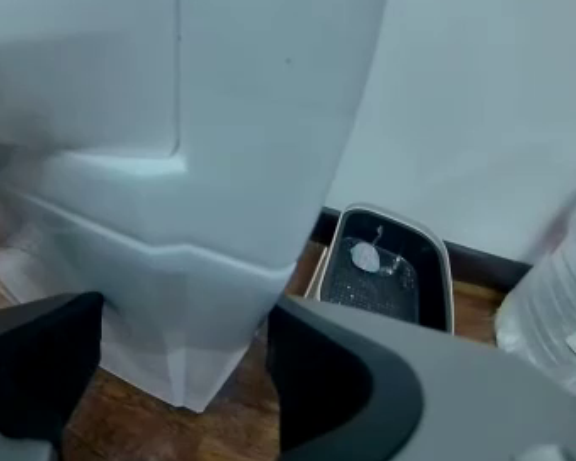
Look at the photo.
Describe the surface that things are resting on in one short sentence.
Things are resting on a brown, wood-look floor beside a white wall.
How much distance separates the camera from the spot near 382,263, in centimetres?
40.5cm
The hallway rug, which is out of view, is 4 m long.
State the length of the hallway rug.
4 m
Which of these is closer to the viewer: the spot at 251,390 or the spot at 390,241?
the spot at 251,390
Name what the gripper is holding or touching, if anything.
possibly a large, pale translucent plastic object
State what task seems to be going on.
unclear; perhaps handling a pale plastic object
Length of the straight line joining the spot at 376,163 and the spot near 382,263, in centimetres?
15.4cm
